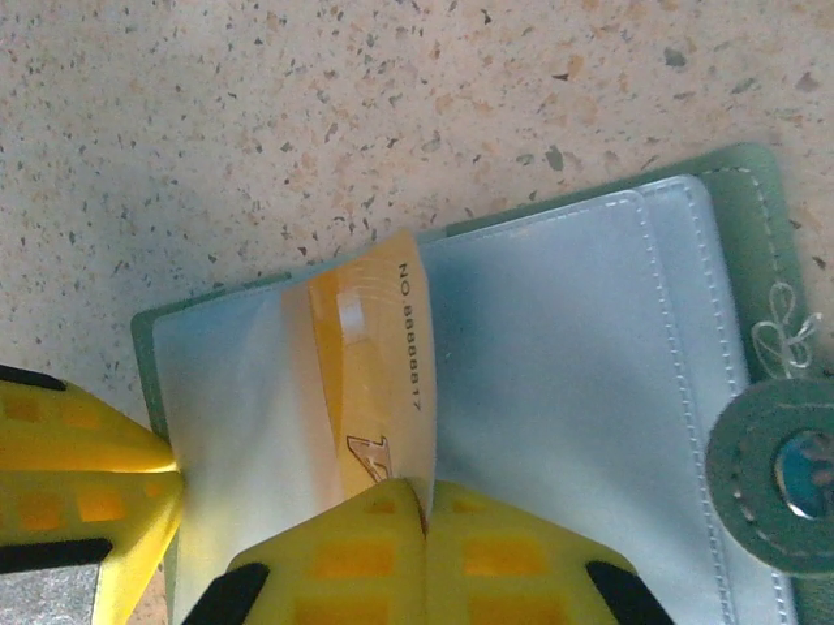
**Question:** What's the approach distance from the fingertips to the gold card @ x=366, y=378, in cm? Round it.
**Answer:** Approx. 2 cm.

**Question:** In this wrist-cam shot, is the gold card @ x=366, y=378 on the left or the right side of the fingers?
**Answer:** Left, no doubt.

